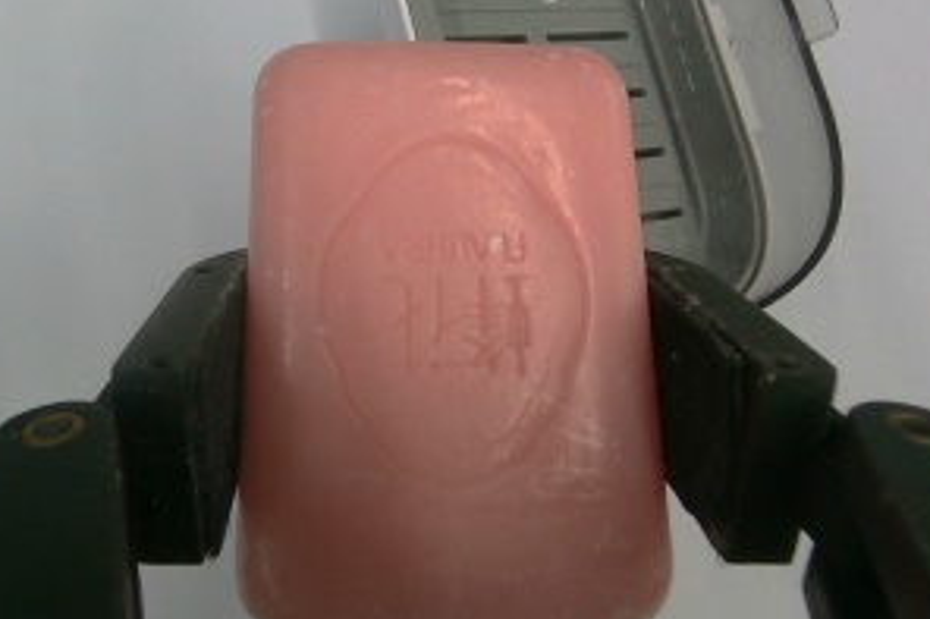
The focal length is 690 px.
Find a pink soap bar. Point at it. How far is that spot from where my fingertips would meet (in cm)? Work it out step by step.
Where the fingertips would meet: pixel (439, 306), depth: about 11.2 cm
Pink soap bar: pixel (454, 482), depth: about 7.6 cm
Ahead = object depth - fingertip depth = 7.6 - 11.2 = -3.6 cm
Right of the fingertips: about -0.1 cm
Down from the fingertips: about 1.8 cm
Straight-line distance = sqrt(ahead^2 + right^2 + down^2) = sqrt((-3.6)^2 + (-0.1)^2 + 1.8^2) = 4.0 cm
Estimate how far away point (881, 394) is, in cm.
19.5
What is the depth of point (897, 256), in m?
0.204
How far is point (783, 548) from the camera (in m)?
0.071
